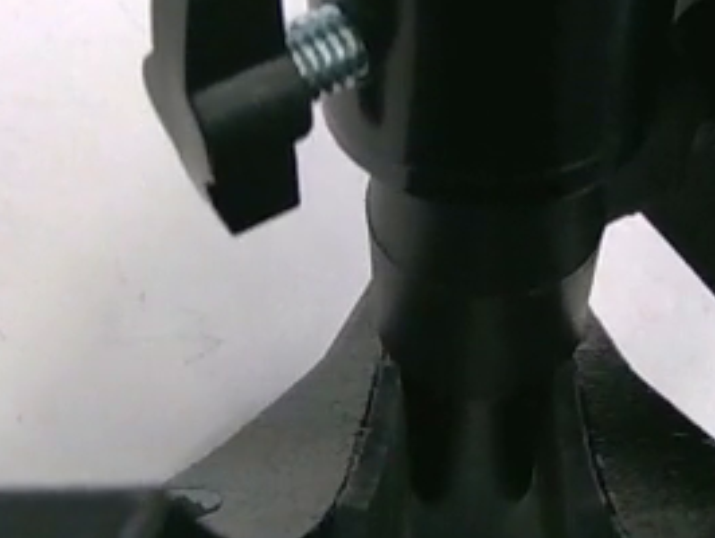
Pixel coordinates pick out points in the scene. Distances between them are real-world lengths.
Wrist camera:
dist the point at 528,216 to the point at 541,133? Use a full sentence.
Going straight from the point at 528,216 to the point at 541,133 covers 0.9 centimetres.
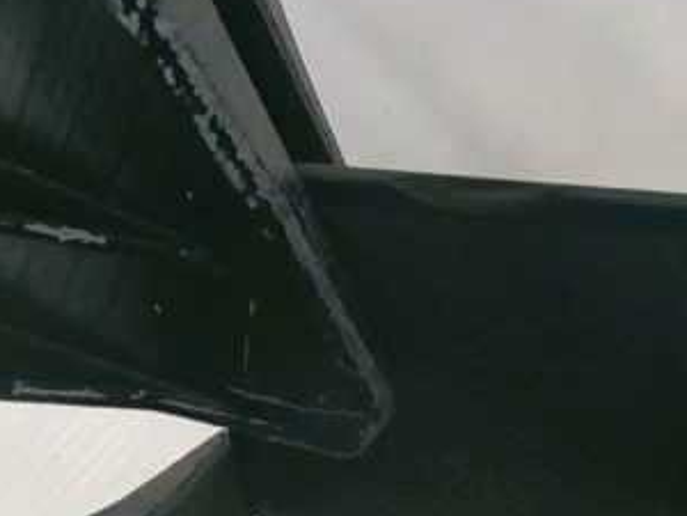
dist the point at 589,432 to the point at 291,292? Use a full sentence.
Going straight from the point at 589,432 to the point at 291,292 covers 4.7 centimetres.
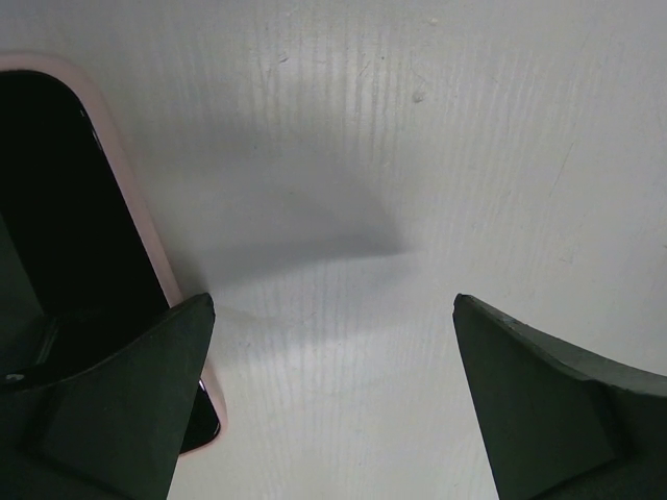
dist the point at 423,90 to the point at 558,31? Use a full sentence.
Going straight from the point at 423,90 to the point at 558,31 covers 5.1 centimetres.
